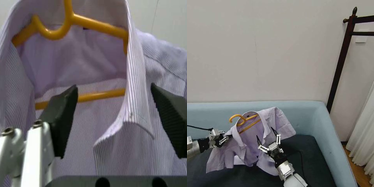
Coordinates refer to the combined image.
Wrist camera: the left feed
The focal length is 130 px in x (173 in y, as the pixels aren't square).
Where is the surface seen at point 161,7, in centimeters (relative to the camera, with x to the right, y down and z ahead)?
(33.7, -31.6, 59.5)

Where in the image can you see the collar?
[135, 90]

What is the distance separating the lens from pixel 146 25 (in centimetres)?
62.3

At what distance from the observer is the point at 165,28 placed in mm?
579

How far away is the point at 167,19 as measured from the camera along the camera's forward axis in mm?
577

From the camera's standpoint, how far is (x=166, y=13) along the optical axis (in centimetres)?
58.2

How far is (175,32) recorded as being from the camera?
55.5cm

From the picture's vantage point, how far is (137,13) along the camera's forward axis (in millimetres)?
653

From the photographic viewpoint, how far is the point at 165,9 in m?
0.586

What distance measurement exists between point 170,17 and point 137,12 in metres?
0.162

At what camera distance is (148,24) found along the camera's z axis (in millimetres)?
618

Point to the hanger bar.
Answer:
(96, 95)

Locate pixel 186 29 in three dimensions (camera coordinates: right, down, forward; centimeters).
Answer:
(41.9, -21.7, 53.5)
